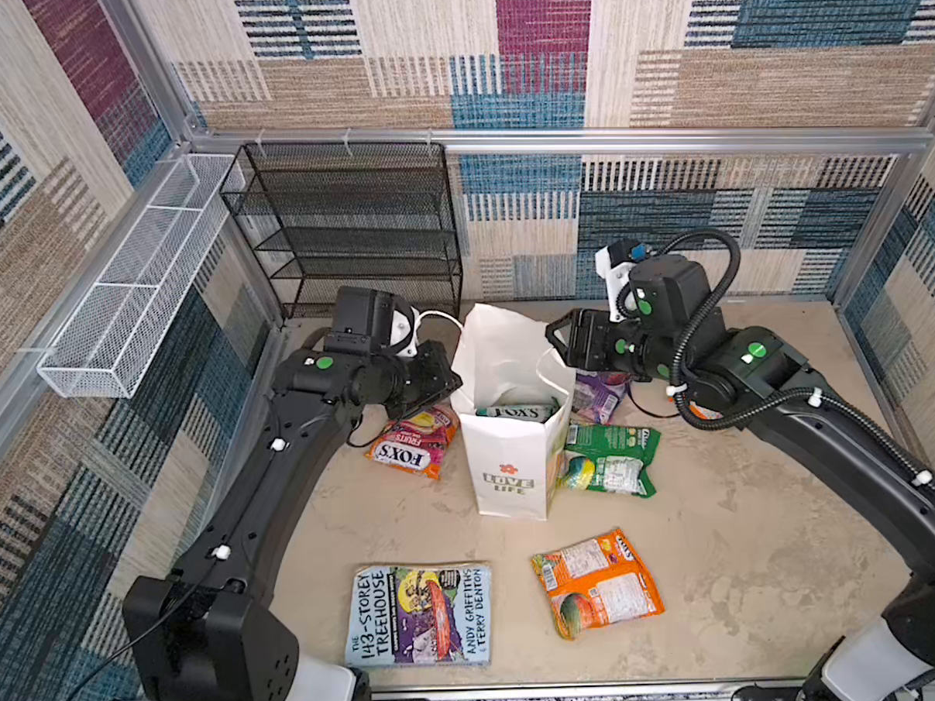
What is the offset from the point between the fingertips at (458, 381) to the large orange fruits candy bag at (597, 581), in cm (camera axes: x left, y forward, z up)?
-19.4, 3.5, -28.7
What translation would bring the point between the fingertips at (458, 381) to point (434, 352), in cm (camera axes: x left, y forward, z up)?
1.6, -10.1, 3.8
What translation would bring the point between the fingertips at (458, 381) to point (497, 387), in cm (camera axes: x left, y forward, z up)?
-3.9, 21.3, -1.8
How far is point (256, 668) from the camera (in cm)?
42.0
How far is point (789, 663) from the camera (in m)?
0.806
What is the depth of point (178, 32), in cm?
84.1
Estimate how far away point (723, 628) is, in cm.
83.0
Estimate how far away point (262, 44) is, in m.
0.855
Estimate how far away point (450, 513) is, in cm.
94.2
